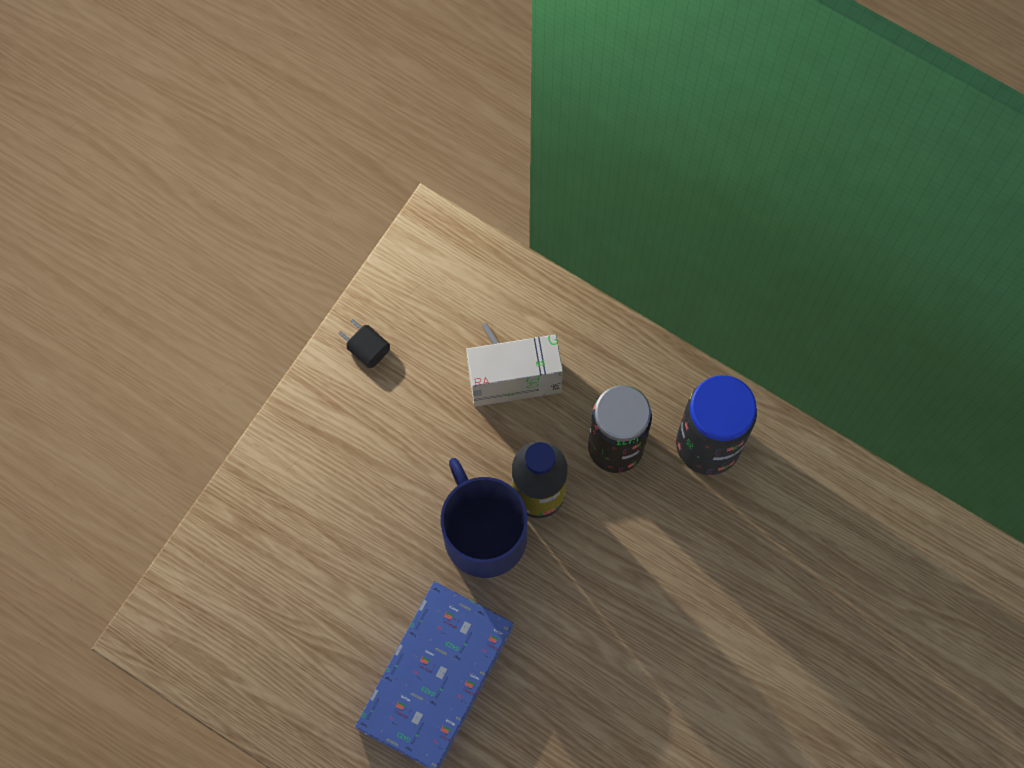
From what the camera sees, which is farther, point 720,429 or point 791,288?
point 791,288

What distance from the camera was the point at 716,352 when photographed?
107.14 inches

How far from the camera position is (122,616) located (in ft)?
6.104

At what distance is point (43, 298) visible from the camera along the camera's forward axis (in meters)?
2.916

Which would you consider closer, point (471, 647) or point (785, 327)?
point (471, 647)

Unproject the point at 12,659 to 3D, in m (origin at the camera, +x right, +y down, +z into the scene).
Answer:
(-0.780, 0.430, 2.746)

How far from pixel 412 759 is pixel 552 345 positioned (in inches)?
17.88

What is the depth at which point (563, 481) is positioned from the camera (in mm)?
1786

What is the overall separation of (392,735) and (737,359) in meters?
1.095

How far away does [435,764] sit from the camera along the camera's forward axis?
5.829ft

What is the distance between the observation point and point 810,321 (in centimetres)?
239.2

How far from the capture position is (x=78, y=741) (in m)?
2.710

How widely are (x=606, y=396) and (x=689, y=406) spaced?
0.085m

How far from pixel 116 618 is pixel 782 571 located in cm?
70.8

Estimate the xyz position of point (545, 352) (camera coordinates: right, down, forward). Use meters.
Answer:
(0.035, -0.033, 1.856)

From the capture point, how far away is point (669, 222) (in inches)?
93.61

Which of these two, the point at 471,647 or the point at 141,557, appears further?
the point at 141,557

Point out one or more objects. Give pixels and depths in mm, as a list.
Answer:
- jar (619,429): 1766 mm
- box (515,370): 1851 mm
